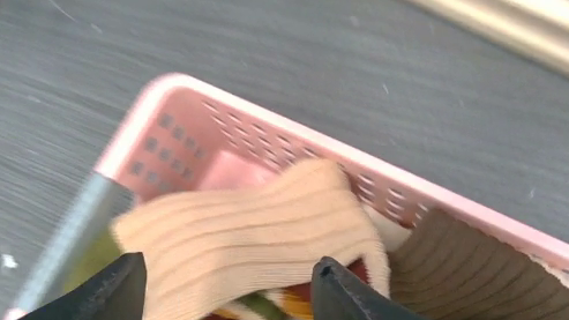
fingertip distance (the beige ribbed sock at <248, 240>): 7 centimeters
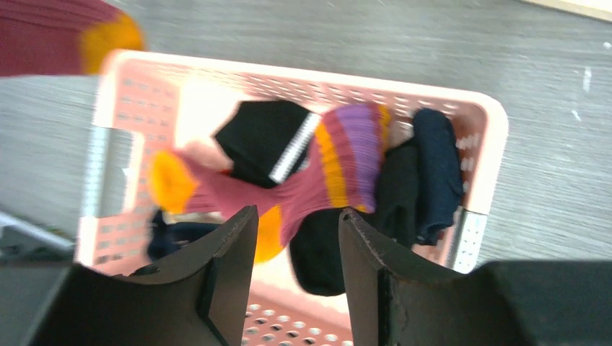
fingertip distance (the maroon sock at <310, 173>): 6 centimeters
